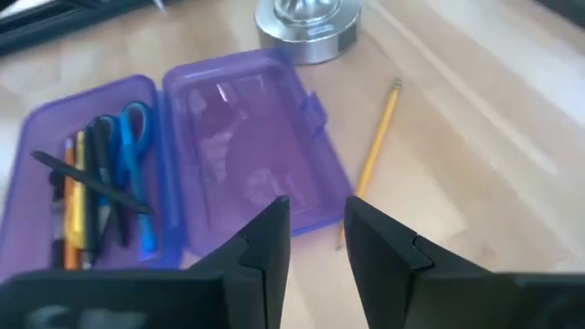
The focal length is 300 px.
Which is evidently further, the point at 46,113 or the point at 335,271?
the point at 46,113

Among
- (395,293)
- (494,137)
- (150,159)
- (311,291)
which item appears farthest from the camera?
(150,159)

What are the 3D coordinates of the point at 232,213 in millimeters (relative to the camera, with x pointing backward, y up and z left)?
(-256, -42, 51)

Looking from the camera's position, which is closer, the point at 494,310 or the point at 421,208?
the point at 494,310

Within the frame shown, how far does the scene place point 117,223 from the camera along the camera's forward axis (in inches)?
10.21

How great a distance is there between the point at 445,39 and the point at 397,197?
0.203 meters

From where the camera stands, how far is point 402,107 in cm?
29.0

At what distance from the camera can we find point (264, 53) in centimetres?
33.5

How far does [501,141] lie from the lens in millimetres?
257

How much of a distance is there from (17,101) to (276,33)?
0.341 meters

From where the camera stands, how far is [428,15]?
0.351 meters

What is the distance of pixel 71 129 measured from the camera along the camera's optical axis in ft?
1.075

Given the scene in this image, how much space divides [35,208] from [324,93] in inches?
11.90

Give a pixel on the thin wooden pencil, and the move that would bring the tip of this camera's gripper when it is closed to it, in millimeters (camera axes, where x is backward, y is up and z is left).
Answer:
[373, 156], offset (-153, 25, -61)

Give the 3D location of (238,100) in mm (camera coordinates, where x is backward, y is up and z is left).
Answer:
(-322, 69, 58)

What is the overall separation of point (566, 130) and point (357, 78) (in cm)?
18.8

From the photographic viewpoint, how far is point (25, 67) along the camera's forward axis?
410 millimetres

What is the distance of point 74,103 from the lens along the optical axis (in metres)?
0.324
